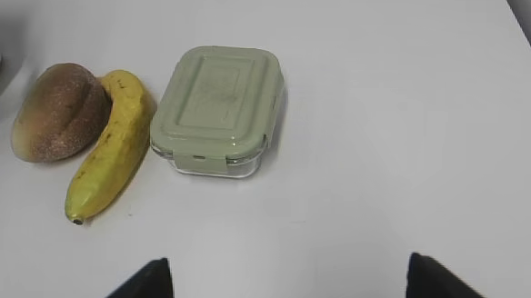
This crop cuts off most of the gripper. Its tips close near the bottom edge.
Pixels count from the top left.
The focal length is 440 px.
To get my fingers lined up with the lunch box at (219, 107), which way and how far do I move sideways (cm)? 5.7 centimetres to the left or so.
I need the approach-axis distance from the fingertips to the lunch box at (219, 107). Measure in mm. Around 301 millimetres to go.
